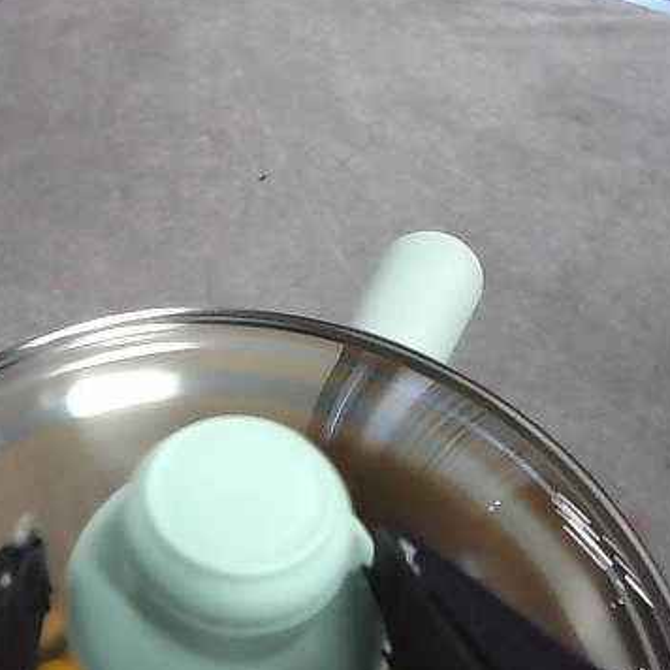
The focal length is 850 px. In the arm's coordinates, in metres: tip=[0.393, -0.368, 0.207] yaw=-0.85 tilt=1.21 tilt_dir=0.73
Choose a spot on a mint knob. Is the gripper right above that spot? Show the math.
Mint knob: pixel (228, 558)
Spot straight below the gripper: (220, 556)
Error right in the image ≈ 0.001 m
Error up in the image ≈ -0.011 m
Image right, in the arm's axes = (cos(yaw), sin(yaw)) = (cos(-0.85), sin(-0.85)) = (0.660, -0.751)
Image up, in the arm's axes = (-sin(yaw), cos(yaw)) = (0.751, 0.660)
Move = error right × image right + error up × image up = 0.001 × (0.660, -0.751) + (-0.011) × (0.751, 0.660) = (-0.008, -0.008) m
Goal = tip + move = (0.393, -0.368) + (-0.008, -0.008) = (0.385, -0.376) m
Distance to move = √((-0.008)² + (-0.008)²) = 0.011 m
Lined up (within 0.02 m)? 0.011 < 0.02, so yes
